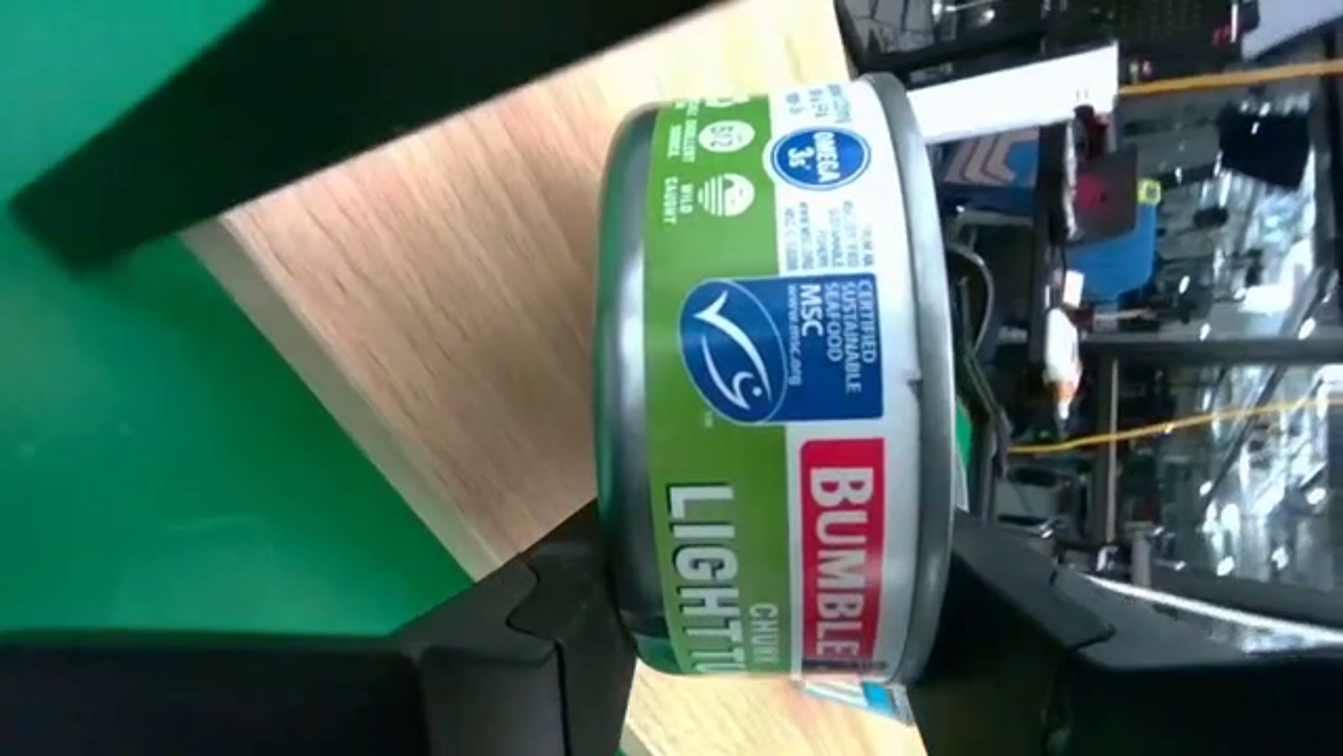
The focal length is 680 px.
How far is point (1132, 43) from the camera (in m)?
1.914
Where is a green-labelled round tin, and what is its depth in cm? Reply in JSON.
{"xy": [781, 490], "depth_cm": 7.1}
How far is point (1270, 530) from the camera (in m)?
2.891
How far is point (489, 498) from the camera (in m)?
0.106
